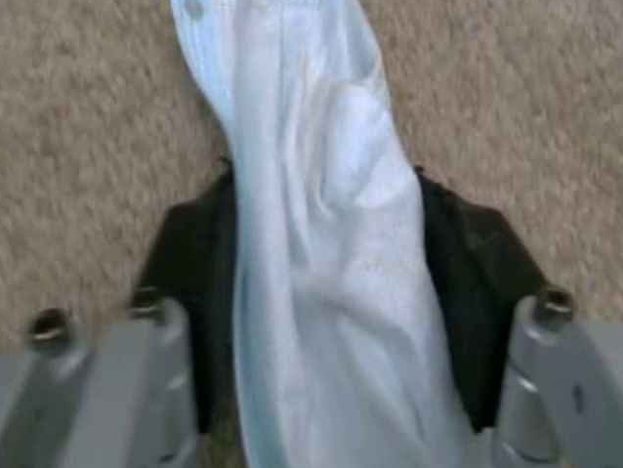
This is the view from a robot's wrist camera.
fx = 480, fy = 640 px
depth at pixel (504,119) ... 15.5 centimeters
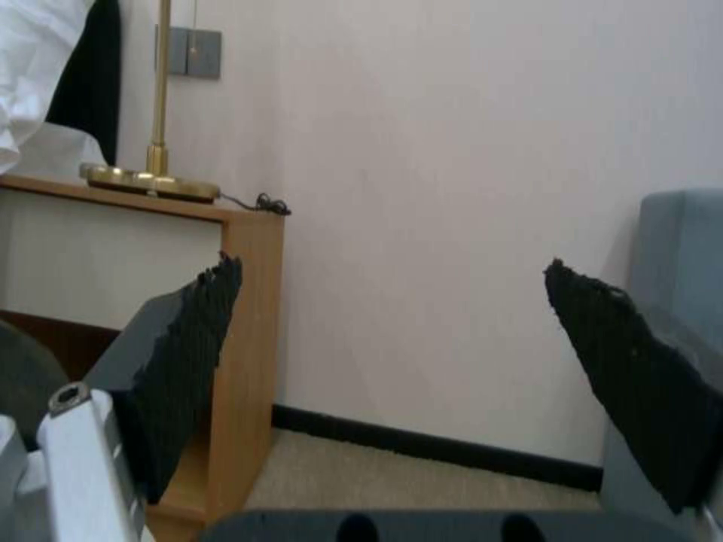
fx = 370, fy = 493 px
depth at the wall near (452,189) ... 92.0 centimeters
